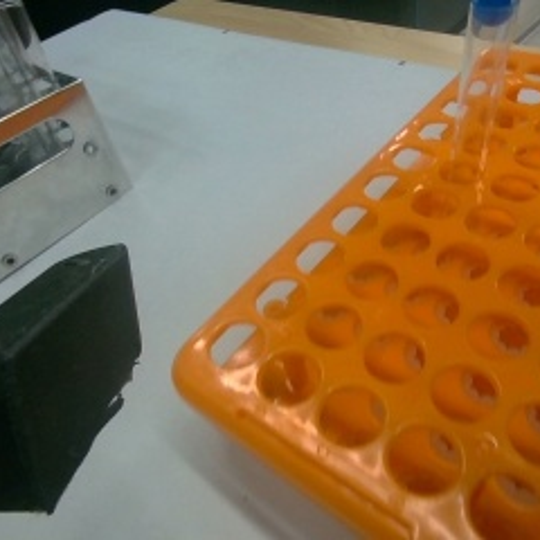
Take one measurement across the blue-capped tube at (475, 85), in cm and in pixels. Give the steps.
Actual size ≈ 1.5 cm
Edges: (460, 83), (502, 90)
Size in the image = √((502 - 460)² + (90 - 83)²) = 43 px
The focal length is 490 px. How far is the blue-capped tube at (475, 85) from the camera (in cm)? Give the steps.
Distance = focal length · actual size / size in the image = 490 · 1.5 / 43 = 17.1 cm
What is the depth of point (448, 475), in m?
0.122
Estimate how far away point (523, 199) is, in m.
0.186
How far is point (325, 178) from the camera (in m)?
0.292
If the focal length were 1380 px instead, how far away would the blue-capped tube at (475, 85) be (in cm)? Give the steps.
Distance = focal length · actual size / size in the image = 1380 · 1.5 / 43 = 48.1 cm
